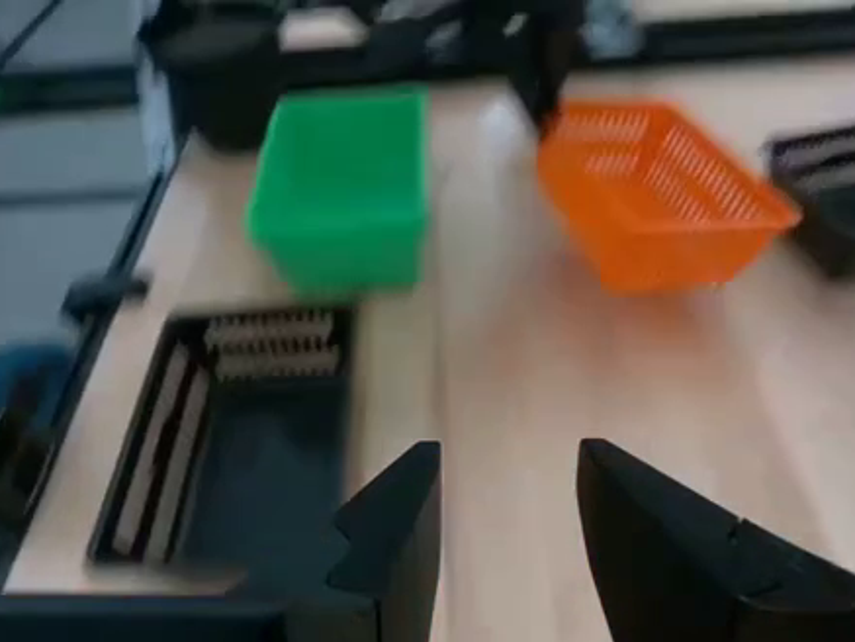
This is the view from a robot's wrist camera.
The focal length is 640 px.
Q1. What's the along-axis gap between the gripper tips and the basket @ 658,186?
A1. about 14.8 in

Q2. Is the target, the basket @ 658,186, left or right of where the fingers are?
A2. right

